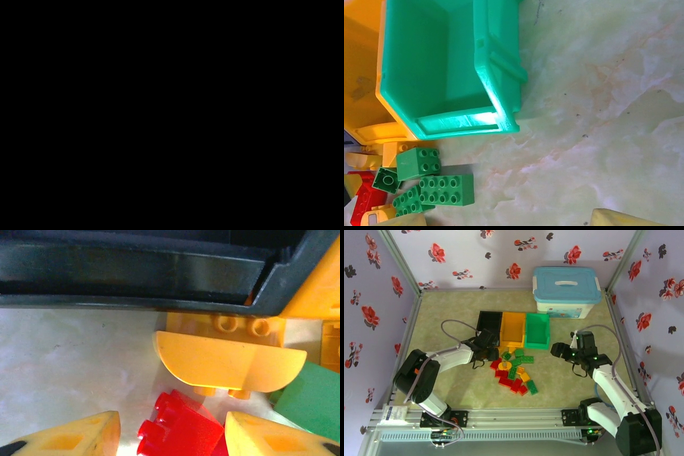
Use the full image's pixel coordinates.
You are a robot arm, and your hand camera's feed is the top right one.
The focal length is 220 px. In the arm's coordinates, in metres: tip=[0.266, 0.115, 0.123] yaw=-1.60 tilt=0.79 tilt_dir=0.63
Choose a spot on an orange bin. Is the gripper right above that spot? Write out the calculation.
Orange bin: pixel (355, 73)
Spot straight below the gripper: (577, 195)
Offset right in the image ≈ -0.265 m
Offset up in the image ≈ 0.157 m
Image right, in the arm's axes = (cos(yaw), sin(yaw)) = (cos(-1.60), sin(-1.60)) = (-0.029, -1.000)
Image up, in the arm's axes = (-sin(yaw), cos(yaw)) = (1.000, -0.029)
Move = offset right × image right + offset up × image up = -0.265 × (-0.029, -1.000) + 0.157 × (1.000, -0.029) = (0.165, 0.260) m
Goal = tip + move = (0.266, 0.115) + (0.165, 0.260) = (0.431, 0.375) m
Length of the move = √(0.165² + 0.260²) = 0.308 m
Lined up (within 0.02 m)? 0.308 ≥ 0.02, so no
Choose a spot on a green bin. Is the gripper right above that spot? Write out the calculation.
Green bin: pixel (452, 67)
Spot straight below the gripper: (577, 195)
Offset right in the image ≈ -0.136 m
Offset up in the image ≈ 0.150 m
Image right, in the arm's axes = (cos(yaw), sin(yaw)) = (cos(-1.60), sin(-1.60)) = (-0.029, -1.000)
Image up, in the arm's axes = (-sin(yaw), cos(yaw)) = (1.000, -0.029)
Move = offset right × image right + offset up × image up = -0.136 × (-0.029, -1.000) + 0.150 × (1.000, -0.029) = (0.154, 0.132) m
Goal = tip + move = (0.266, 0.115) + (0.154, 0.132) = (0.420, 0.247) m
Length of the move = √(0.154² + 0.132²) = 0.203 m
Lined up (within 0.02 m)? 0.203 ≥ 0.02, so no
